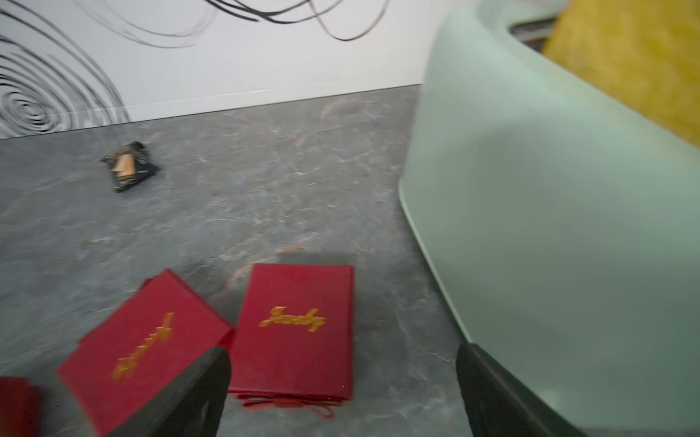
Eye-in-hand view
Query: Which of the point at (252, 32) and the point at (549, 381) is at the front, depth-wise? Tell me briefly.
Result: The point at (549, 381) is nearer the lens.
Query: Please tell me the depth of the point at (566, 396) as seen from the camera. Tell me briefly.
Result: 5.1 inches.
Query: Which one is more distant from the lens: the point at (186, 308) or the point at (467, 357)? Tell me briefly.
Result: I'd go with the point at (186, 308).
